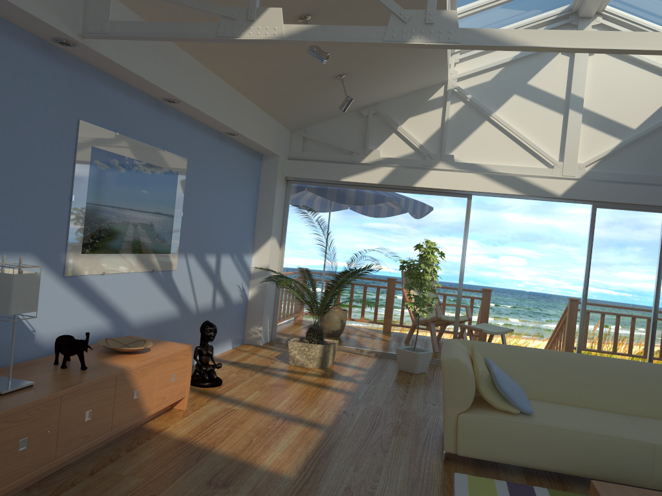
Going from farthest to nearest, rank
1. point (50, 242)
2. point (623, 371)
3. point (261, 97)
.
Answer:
1. point (261, 97)
2. point (623, 371)
3. point (50, 242)

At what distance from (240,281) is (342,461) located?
3267 mm

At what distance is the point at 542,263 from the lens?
494 inches

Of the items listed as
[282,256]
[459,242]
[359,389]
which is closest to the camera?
[359,389]

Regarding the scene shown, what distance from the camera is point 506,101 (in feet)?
21.2

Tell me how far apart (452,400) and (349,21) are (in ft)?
9.47

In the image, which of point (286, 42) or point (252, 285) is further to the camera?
point (252, 285)

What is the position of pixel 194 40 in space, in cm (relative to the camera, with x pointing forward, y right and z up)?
(293, -69, 106)

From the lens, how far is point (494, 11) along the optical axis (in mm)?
5786

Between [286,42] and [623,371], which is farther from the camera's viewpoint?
[623,371]

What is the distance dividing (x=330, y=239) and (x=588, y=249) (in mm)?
2877

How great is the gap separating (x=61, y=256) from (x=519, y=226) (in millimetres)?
10975

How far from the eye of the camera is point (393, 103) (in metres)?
6.72

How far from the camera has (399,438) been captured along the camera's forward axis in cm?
387

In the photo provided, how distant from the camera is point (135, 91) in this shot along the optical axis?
13.0ft

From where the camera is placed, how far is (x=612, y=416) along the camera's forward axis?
3631mm

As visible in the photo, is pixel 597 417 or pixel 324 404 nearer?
pixel 597 417

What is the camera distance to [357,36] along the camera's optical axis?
9.02ft

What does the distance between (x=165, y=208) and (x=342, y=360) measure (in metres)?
2.72

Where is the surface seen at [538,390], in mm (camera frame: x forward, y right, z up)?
(3947, 1431, -981)

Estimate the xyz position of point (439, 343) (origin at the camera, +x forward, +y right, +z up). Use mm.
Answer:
(6605, 1248, -1106)

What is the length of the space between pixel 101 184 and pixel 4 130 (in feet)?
2.75

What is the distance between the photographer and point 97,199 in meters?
3.65
